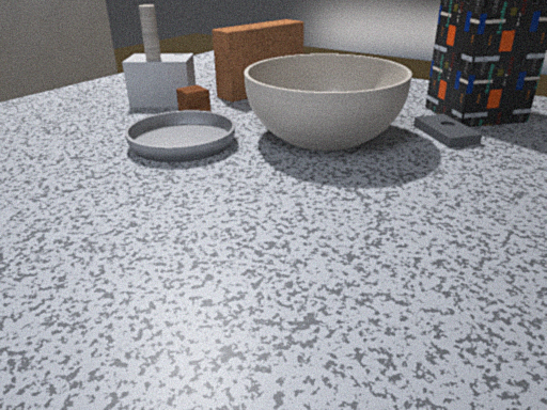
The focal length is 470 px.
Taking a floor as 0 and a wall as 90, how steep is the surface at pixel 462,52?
90°
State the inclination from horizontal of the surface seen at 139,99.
90°
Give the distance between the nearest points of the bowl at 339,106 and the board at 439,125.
33 mm
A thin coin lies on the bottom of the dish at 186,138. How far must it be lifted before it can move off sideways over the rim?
13 mm
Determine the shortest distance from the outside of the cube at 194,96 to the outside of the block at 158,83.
10 mm
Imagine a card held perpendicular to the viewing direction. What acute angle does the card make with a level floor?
61°
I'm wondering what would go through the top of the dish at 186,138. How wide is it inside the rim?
102 mm
